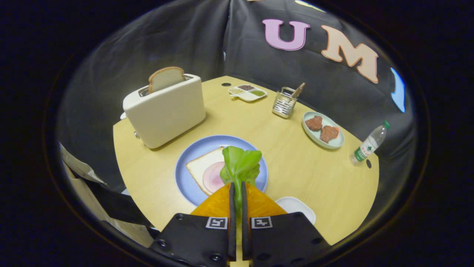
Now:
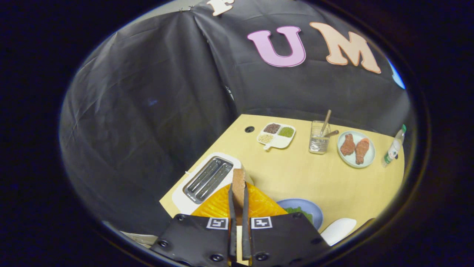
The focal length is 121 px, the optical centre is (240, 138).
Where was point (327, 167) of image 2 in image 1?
[285, 128]
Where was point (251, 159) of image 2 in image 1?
[215, 101]
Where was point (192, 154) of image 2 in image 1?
hidden
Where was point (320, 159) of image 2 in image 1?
[281, 121]
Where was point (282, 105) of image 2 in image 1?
[265, 78]
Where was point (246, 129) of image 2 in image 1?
[222, 84]
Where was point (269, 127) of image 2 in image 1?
[244, 86]
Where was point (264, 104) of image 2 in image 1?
[250, 73]
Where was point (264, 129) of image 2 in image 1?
[238, 86]
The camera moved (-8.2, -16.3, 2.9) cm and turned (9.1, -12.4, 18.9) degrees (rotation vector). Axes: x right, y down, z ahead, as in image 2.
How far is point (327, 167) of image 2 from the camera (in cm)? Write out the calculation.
In image 1: (285, 128)
Lens distortion: too large to triangulate
Depth ≈ 34.9 cm
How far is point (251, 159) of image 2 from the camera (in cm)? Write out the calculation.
In image 1: (215, 101)
Lens distortion: too large to triangulate
Depth ≈ 49.1 cm
